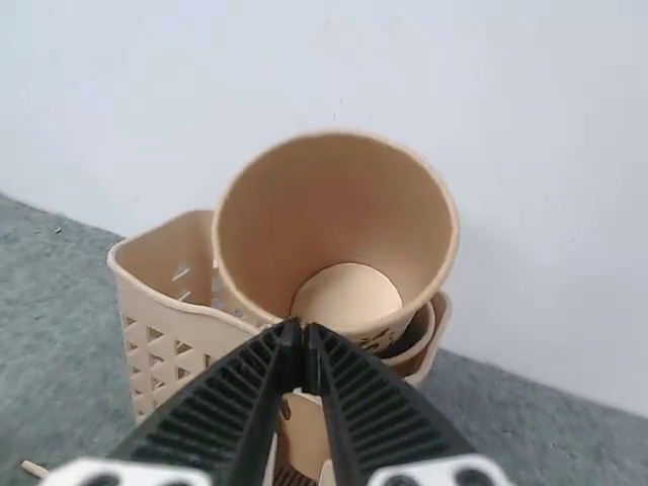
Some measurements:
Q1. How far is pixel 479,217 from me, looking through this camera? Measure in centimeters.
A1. 35.7 cm

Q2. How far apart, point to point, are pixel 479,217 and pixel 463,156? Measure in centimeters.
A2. 5.0 cm

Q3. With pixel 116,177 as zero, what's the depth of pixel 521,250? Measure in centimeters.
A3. -10.8 cm

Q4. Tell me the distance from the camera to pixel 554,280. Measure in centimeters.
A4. 36.0 cm

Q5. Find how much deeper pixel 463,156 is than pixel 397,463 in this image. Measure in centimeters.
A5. 26.0 cm

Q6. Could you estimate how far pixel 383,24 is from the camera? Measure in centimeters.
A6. 31.8 cm

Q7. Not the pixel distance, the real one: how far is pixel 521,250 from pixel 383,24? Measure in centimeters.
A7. 19.7 cm

